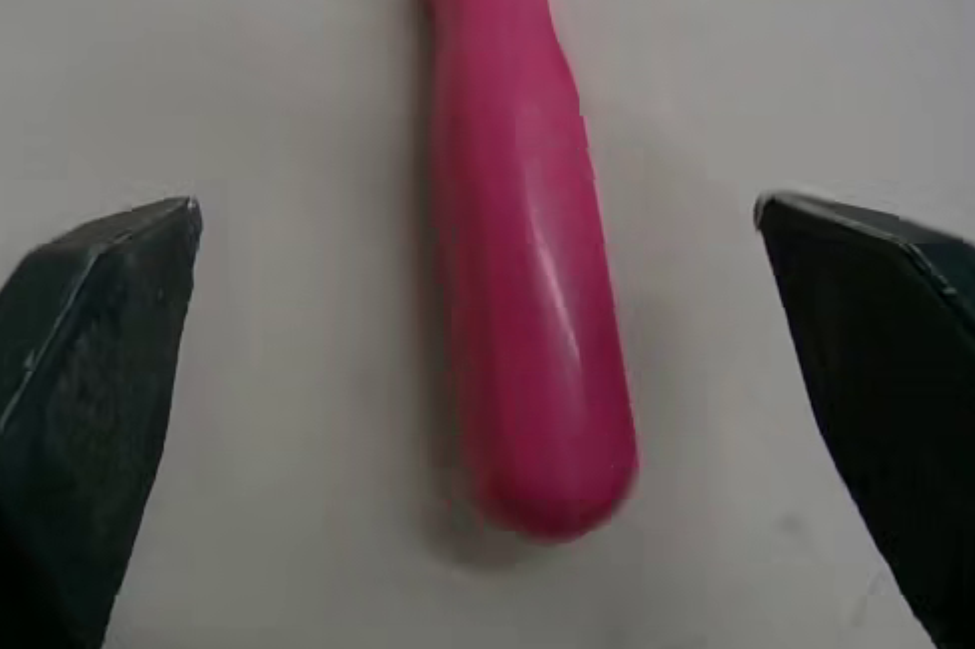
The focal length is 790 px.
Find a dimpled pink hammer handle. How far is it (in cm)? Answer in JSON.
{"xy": [542, 392], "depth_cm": 9.2}
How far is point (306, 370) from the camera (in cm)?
10.0
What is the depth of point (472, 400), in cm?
9.7
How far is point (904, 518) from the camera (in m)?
0.07
